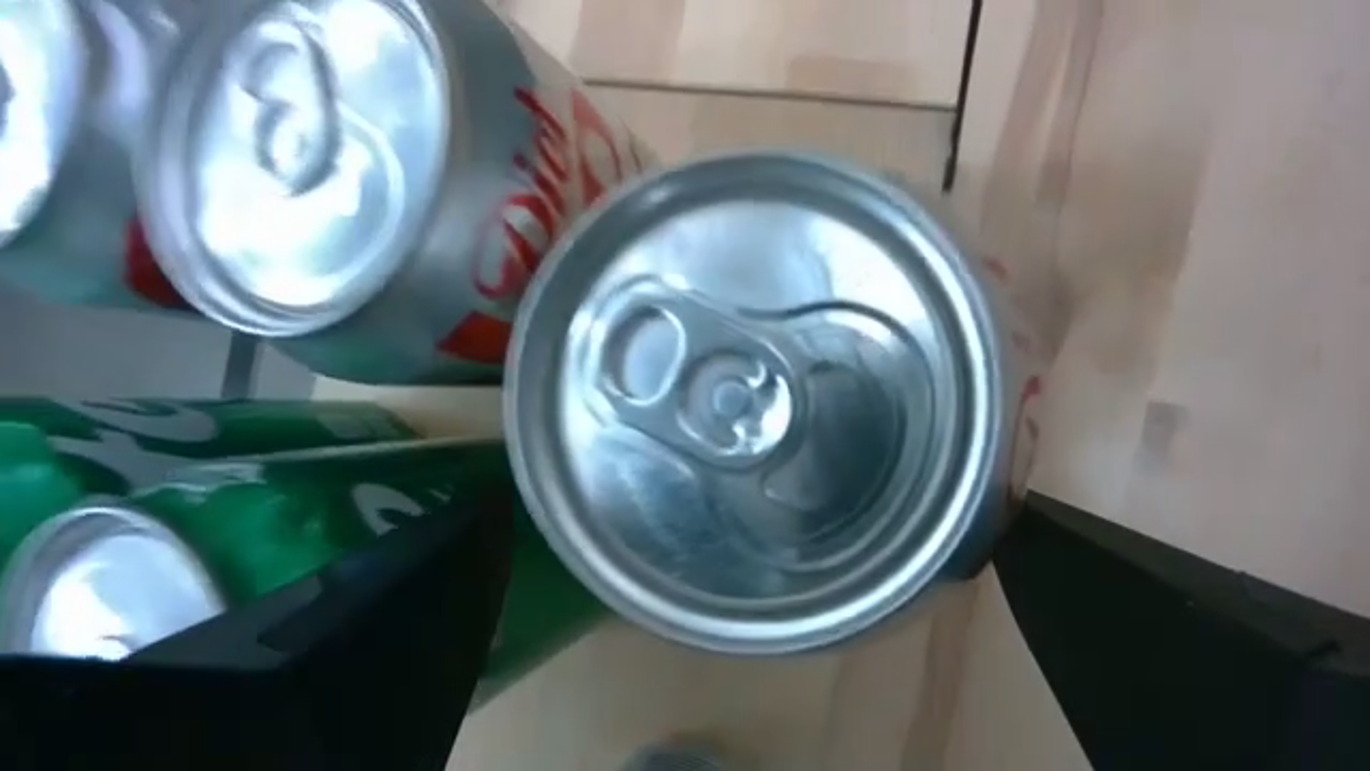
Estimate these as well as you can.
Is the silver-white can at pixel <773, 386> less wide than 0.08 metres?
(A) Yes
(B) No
(A)
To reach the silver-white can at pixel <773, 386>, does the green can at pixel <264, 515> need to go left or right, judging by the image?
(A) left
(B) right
(B)
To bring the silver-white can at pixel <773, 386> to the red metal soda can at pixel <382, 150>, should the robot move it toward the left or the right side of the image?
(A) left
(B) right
(A)
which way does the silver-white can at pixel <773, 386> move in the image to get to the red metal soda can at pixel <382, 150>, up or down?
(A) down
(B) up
(B)
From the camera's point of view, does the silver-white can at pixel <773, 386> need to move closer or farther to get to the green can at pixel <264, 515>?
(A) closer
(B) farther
(B)
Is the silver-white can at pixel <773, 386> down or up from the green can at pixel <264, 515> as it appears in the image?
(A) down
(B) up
(B)
